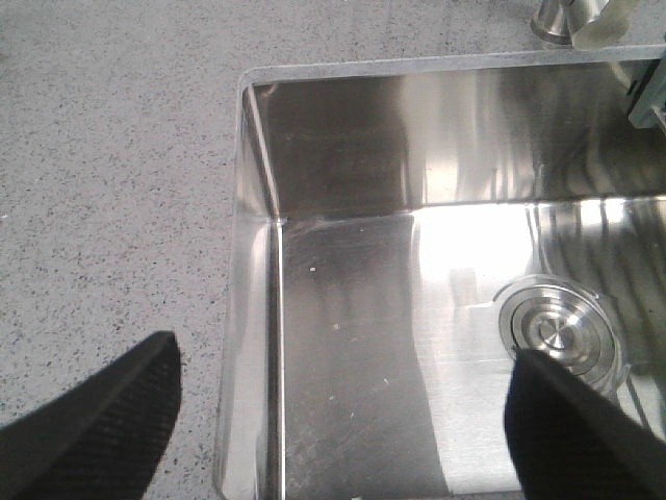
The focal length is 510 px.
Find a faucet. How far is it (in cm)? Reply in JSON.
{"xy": [586, 25], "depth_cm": 40.0}
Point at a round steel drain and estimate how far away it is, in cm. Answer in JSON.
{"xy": [548, 315], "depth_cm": 53.1}
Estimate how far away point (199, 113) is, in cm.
41.4
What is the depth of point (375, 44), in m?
0.466
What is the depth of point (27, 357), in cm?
29.2
